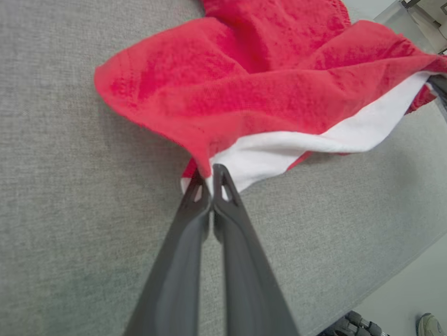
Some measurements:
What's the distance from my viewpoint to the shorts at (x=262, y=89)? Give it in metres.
Depth: 0.151m.
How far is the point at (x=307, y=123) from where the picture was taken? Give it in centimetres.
Around 17.4cm.
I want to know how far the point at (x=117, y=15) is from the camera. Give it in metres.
The point at (x=117, y=15) sits about 0.146m away.
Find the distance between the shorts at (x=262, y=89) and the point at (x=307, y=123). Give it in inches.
1.8in
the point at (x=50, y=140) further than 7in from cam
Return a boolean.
False
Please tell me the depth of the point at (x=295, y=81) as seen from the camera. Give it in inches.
It's 6.4in away.
